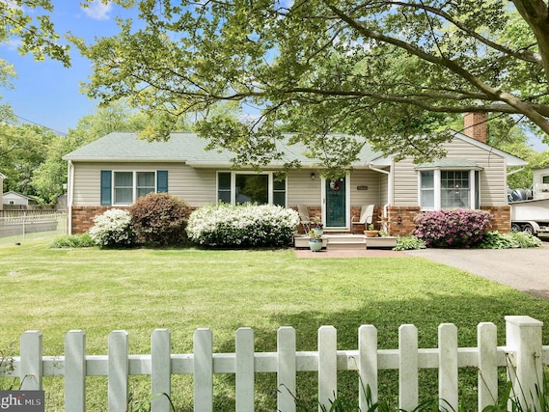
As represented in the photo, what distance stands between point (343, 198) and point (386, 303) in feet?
31.7

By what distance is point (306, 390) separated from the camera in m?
2.79

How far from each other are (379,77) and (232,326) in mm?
3594

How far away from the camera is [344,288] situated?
616 cm

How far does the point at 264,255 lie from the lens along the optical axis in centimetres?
1062

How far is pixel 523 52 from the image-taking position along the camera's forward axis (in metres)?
3.30

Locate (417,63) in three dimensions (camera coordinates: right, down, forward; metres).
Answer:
(1.79, -1.79, 4.48)

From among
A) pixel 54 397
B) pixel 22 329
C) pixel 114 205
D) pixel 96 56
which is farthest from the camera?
pixel 114 205

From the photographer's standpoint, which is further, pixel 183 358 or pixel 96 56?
pixel 96 56

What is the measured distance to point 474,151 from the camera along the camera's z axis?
521 inches

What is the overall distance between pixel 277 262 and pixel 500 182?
31.4ft

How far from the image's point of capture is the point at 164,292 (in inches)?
237

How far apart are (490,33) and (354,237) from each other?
348 inches

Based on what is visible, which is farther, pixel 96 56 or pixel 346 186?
pixel 346 186

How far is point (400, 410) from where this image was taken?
1.75m

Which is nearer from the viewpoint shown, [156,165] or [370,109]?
[370,109]

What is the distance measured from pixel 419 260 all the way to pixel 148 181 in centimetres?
1046

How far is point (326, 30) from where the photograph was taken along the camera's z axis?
3903 mm

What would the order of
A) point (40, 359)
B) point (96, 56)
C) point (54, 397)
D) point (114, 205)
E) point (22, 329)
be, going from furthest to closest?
point (114, 205), point (22, 329), point (96, 56), point (54, 397), point (40, 359)

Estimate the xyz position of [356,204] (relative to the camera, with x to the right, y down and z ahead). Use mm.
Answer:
(3350, -78, 14652)

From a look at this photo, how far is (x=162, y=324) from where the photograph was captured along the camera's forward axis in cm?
436

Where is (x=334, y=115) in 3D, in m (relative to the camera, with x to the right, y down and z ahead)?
(0.74, -1.11, 4.41)

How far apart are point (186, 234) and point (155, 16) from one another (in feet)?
33.8
